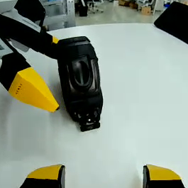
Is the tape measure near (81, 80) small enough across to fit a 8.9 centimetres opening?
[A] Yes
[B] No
A
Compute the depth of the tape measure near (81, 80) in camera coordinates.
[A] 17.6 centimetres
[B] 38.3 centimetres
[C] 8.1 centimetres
A
